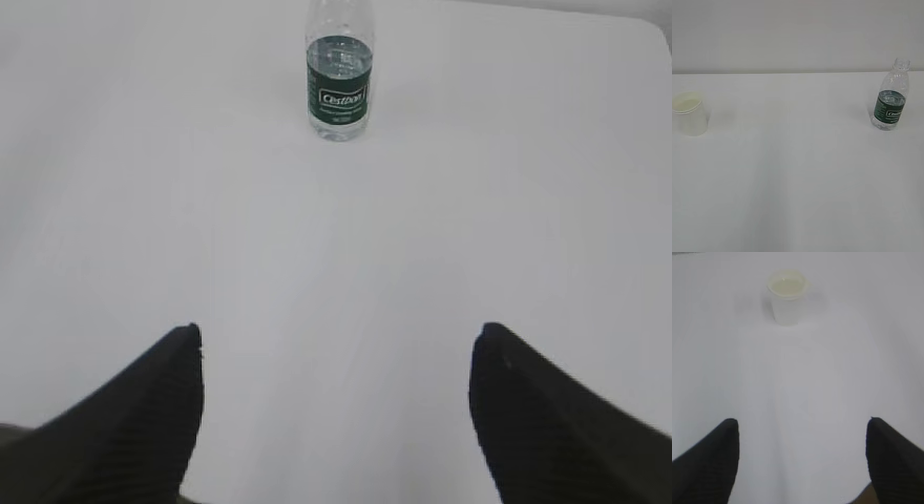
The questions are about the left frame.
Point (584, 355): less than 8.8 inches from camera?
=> nope
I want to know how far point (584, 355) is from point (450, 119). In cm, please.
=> It comes to 25.9 centimetres.
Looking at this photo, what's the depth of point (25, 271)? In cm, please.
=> Around 41.3 centimetres.
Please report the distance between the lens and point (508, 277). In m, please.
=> Roughly 0.422 metres.
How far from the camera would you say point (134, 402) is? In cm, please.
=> Roughly 8.4 centimetres from the viewpoint.
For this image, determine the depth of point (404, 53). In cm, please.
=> I'd estimate 58.4 centimetres.
